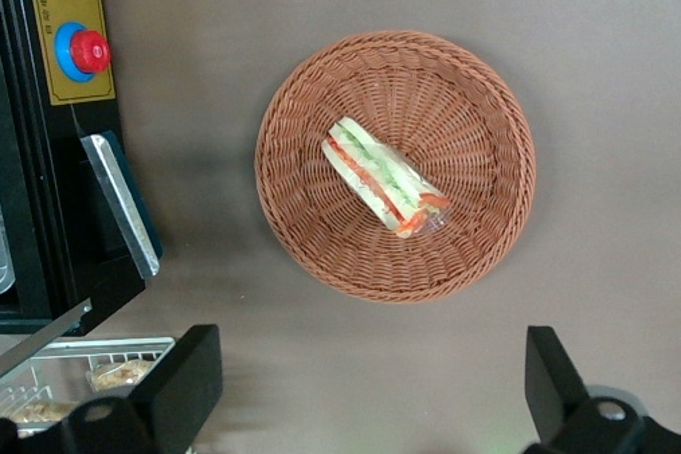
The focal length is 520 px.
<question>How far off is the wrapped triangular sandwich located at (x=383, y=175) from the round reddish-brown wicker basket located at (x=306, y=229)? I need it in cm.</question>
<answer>13.9 centimetres</answer>
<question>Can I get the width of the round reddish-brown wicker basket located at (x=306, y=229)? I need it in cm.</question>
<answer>29.1 centimetres</answer>
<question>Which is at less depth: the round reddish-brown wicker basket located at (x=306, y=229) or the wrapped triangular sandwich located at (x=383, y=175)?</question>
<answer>the wrapped triangular sandwich</answer>
